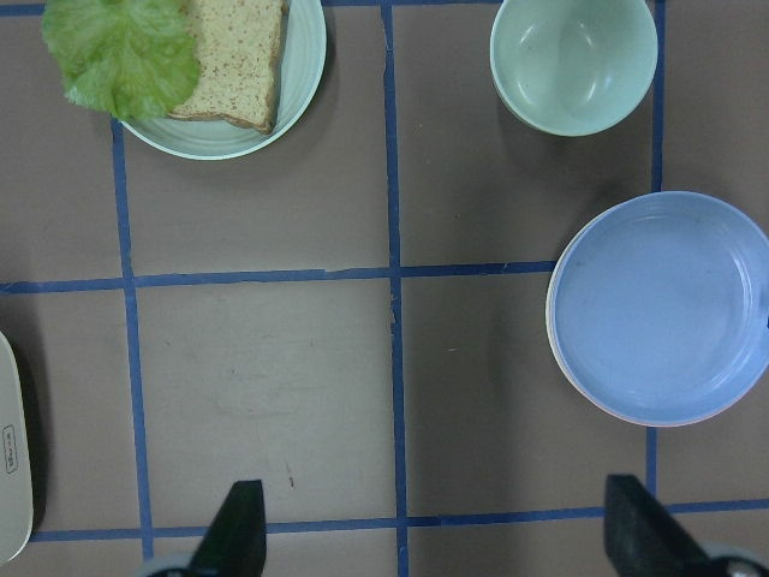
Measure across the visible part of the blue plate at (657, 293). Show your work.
Actual size ≈ 20.3 cm
Edges: (657, 192), (657, 424)
Apparent size = 424 - 192 = 232 px
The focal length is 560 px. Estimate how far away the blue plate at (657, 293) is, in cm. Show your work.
Distance = focal length · actual size / apparent size = 560 · 20.3 / 232 = 49.0 cm
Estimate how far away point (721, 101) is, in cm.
50.3
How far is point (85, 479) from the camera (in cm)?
51.8
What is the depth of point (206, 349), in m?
0.51
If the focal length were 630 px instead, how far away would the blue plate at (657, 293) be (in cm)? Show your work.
Distance = focal length · actual size / apparent size = 630 · 20.3 / 232 = 55.1 cm
